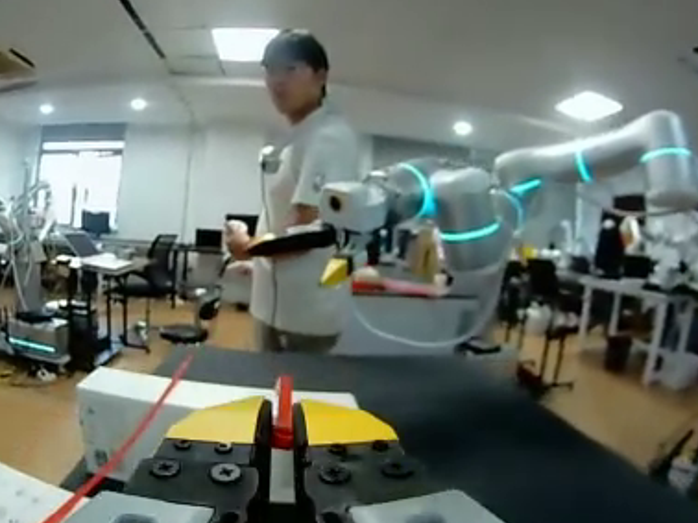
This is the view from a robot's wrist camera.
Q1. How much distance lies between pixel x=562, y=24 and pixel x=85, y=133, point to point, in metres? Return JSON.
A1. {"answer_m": 5.60}

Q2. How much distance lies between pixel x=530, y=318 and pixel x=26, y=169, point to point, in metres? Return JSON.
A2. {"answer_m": 5.02}

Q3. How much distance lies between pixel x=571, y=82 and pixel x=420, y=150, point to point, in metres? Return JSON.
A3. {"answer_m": 2.40}

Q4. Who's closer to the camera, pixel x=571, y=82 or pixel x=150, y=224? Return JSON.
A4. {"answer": "pixel x=571, y=82"}

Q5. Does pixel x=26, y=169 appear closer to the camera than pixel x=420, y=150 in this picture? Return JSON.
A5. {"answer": true}

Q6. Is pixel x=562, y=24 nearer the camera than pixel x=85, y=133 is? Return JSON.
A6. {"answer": true}

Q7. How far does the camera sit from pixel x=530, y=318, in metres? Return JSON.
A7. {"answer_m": 4.04}

